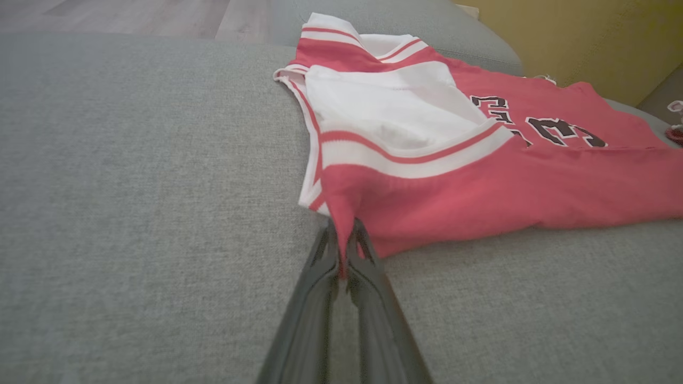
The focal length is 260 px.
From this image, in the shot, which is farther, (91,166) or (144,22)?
(144,22)

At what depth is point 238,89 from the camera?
18.8 cm

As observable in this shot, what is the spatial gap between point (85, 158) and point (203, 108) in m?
0.068

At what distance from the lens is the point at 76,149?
12.9 centimetres

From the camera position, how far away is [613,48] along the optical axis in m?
0.498

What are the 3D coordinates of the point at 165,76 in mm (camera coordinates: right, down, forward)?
(-129, -93, 186)

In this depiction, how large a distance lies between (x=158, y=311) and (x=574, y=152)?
282mm

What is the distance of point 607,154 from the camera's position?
20.9cm

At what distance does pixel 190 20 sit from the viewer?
3.906 feet

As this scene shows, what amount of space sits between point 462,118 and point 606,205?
111 mm

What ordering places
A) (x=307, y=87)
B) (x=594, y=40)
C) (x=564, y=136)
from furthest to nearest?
1. (x=594, y=40)
2. (x=564, y=136)
3. (x=307, y=87)

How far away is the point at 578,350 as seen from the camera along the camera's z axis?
11.1 cm

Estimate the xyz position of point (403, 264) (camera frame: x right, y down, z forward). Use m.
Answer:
(0.029, 0.029, 0.120)

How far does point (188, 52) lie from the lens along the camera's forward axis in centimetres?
22.1

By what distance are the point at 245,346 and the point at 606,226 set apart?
0.222 m

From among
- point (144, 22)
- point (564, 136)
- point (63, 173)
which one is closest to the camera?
point (63, 173)

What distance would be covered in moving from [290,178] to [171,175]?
0.191ft

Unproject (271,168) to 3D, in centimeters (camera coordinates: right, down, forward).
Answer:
(-3.8, -1.9, 14.1)

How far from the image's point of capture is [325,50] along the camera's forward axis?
235 mm

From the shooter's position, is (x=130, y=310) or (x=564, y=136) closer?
(x=130, y=310)

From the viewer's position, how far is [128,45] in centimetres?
21.7

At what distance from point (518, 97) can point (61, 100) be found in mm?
382
